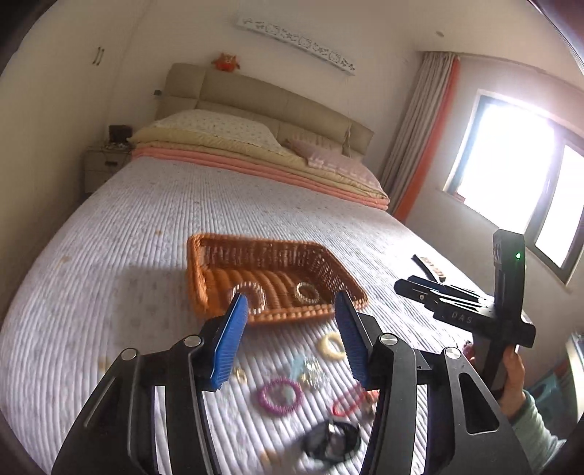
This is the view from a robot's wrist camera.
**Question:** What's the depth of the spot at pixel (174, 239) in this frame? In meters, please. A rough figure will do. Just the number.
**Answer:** 0.43

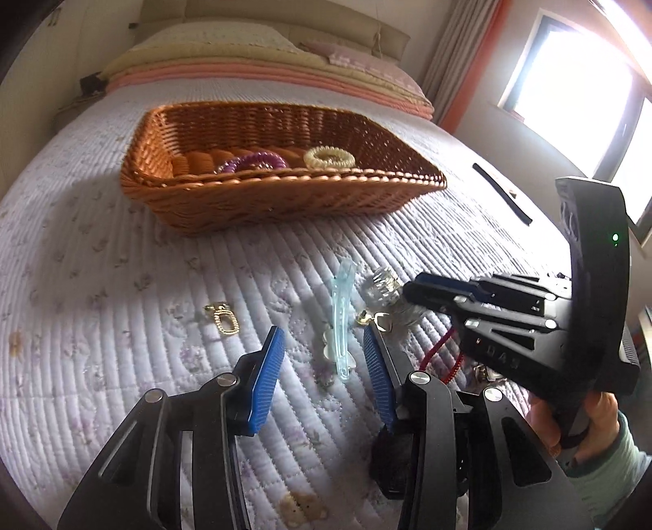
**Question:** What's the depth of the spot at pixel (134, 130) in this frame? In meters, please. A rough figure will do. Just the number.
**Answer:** 0.26

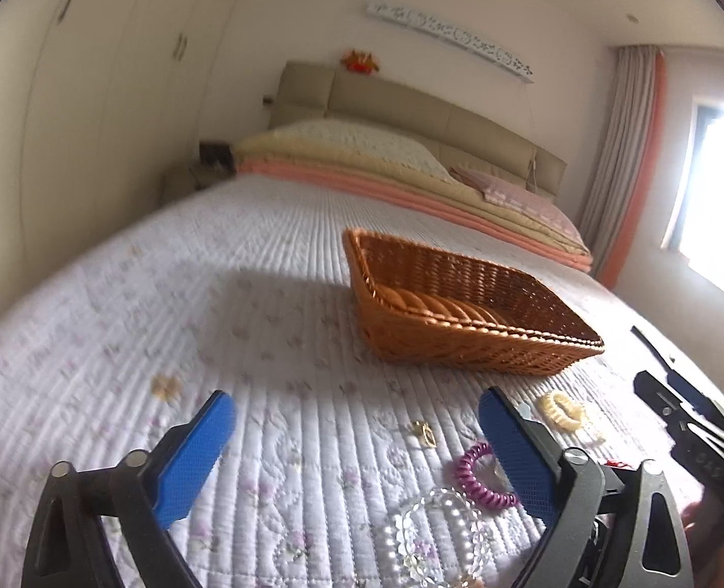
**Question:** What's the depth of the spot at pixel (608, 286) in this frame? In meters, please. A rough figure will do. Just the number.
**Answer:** 1.72

